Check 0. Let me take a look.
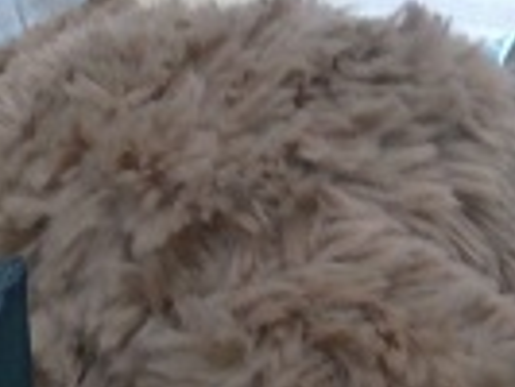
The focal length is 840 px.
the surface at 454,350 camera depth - 0.112 metres
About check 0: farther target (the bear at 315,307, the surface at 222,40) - the surface at 222,40
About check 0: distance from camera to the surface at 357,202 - 0.128 metres
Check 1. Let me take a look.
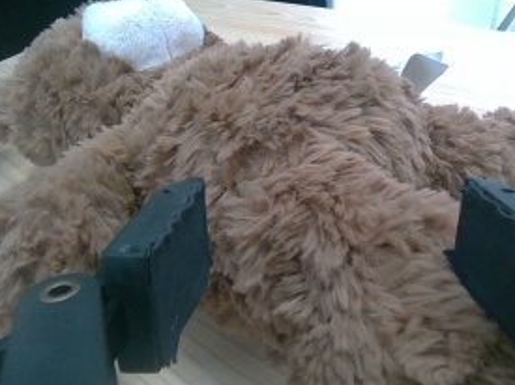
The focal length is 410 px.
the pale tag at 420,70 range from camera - 0.233 metres
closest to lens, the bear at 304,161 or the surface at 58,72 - the bear at 304,161
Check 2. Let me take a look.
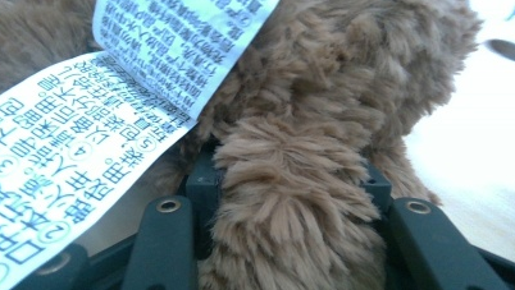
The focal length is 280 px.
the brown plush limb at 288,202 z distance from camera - 0.070 metres
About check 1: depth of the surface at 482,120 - 0.172 metres
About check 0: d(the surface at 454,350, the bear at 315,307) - 0.019 metres
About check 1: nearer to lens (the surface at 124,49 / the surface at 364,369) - the surface at 364,369
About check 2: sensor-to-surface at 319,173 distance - 0.073 metres
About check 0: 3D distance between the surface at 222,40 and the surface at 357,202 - 0.045 metres
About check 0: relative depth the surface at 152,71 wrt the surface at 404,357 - 0.041 metres
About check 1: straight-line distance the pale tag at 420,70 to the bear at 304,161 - 0.151 metres
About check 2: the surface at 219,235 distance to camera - 0.069 metres
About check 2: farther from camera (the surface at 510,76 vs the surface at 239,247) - the surface at 510,76
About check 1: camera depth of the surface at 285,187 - 0.118 metres
